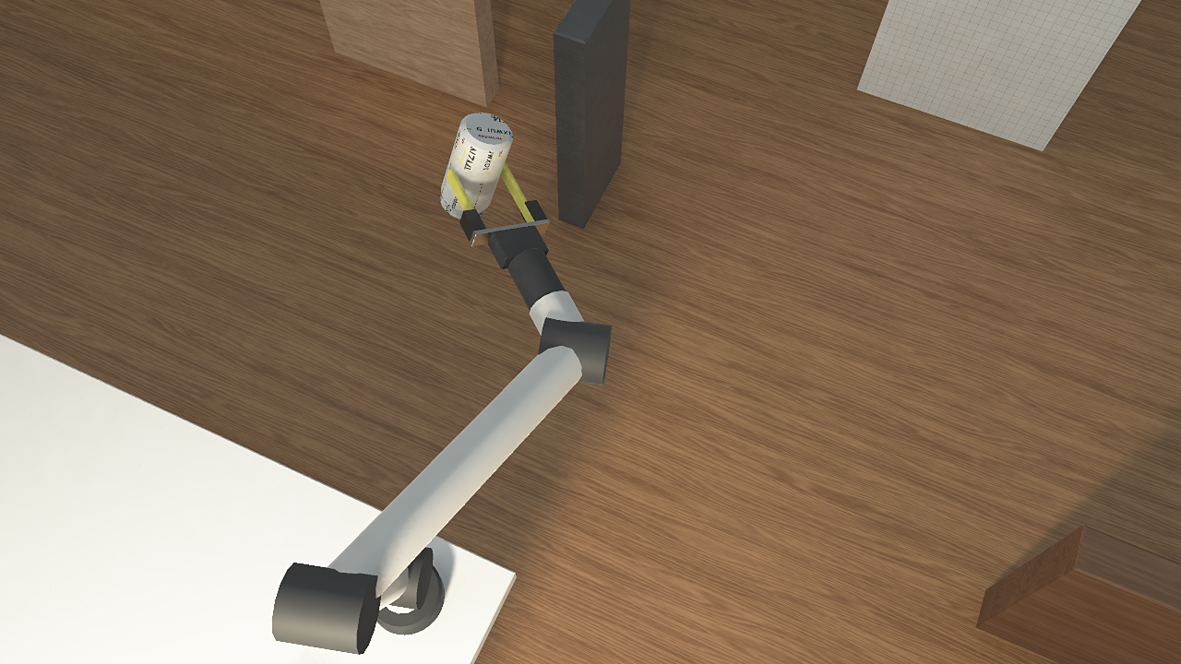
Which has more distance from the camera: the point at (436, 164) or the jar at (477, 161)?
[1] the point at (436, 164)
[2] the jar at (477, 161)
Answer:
1
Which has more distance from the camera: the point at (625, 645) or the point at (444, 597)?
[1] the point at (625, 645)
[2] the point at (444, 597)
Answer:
1
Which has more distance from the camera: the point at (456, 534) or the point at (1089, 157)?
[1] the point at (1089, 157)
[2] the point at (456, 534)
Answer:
1
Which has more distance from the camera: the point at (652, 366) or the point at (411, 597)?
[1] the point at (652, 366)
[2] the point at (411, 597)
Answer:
1
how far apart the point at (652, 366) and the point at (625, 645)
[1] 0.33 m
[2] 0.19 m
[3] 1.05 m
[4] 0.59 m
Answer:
4
